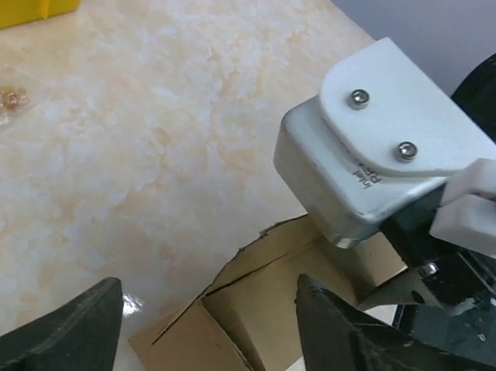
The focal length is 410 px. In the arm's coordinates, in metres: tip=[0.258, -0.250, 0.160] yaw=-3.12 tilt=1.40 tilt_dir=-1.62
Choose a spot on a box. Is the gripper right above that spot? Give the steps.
Box: at (234, 340)
Where the gripper would land: (125, 361)
Offset right in the picture ≈ 0.027 m
Offset up in the picture ≈ -0.010 m (as if seen from straight overhead; perspective puts the point's pixel above the landing spot)
Picture right, in the arm's axes = (cos(yaw), sin(yaw)) = (cos(-3.12), sin(-3.12)) = (-1.000, -0.022)
Picture up, in the arm's axes = (-sin(yaw), cos(yaw)) = (0.022, -1.000)
Move = offset right · picture right + offset up · picture up = 0.027 · (-1.000, -0.022) + (-0.010) · (0.022, -1.000) = (-0.027, 0.009) m
New position = tip + move = (0.258, -0.250) + (-0.027, 0.009) = (0.231, -0.241) m
Length of the move = √((-0.027)² + 0.009²) = 0.028 m
Lined up (within 0.02 m)? 0.028 ≥ 0.02, so no
